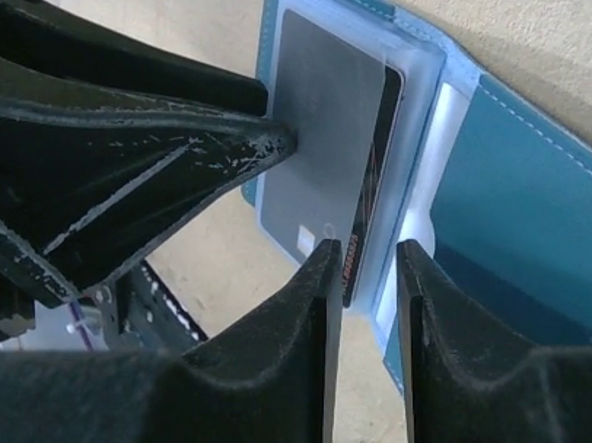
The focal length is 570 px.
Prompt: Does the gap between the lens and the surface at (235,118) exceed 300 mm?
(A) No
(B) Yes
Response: (A)

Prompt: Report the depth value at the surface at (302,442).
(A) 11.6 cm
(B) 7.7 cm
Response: (B)

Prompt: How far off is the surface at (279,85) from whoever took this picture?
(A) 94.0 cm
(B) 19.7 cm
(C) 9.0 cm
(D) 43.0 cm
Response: (B)

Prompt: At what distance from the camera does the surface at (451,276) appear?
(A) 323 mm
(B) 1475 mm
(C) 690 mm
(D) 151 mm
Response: (D)

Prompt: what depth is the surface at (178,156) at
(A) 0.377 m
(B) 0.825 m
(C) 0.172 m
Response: (C)

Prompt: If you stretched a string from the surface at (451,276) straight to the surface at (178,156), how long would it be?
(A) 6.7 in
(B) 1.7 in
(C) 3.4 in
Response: (C)

